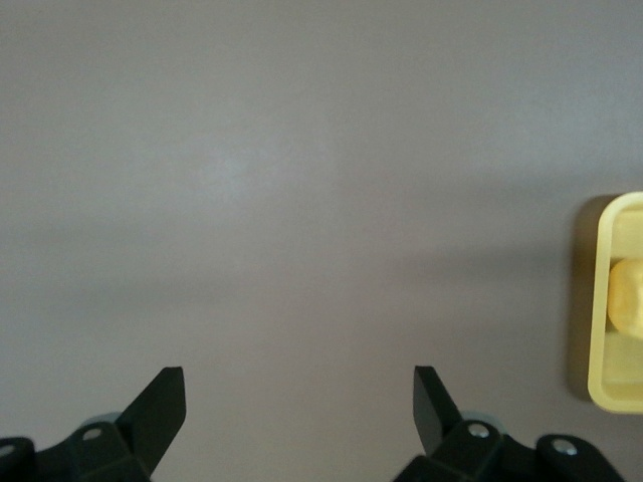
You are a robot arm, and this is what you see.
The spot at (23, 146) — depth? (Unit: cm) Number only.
54.1
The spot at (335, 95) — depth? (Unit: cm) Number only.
47.6
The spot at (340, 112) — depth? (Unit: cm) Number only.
47.8
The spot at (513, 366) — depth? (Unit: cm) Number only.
49.5
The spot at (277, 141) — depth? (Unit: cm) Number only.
49.3
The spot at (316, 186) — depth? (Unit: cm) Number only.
49.5
